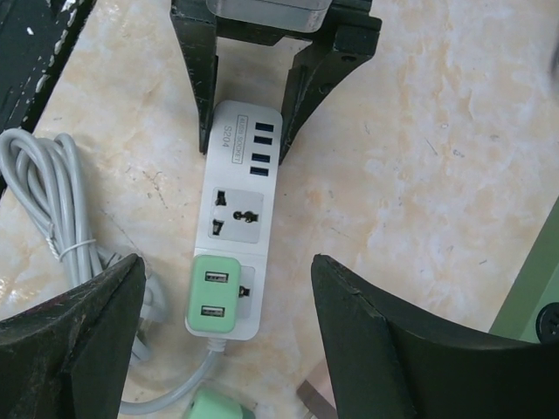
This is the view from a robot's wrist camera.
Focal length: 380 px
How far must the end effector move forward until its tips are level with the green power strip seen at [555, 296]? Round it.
2 inches
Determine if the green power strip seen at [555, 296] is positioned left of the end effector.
No
